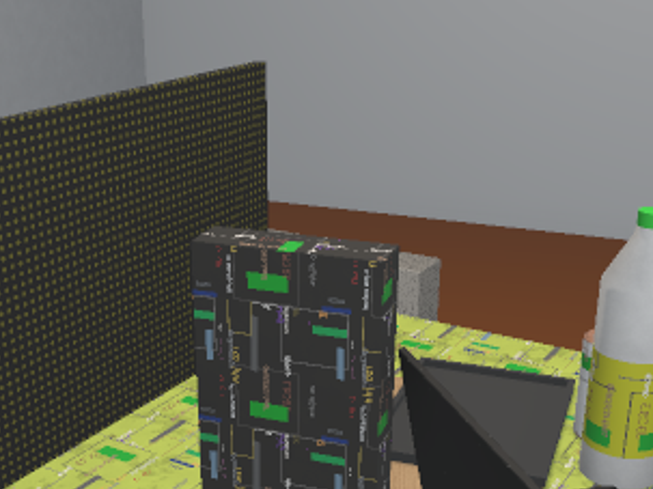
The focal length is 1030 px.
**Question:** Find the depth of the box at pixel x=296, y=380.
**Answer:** Around 1004 mm.

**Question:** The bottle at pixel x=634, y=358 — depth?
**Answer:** Around 1108 mm.

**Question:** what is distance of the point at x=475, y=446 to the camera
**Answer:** Around 858 mm.

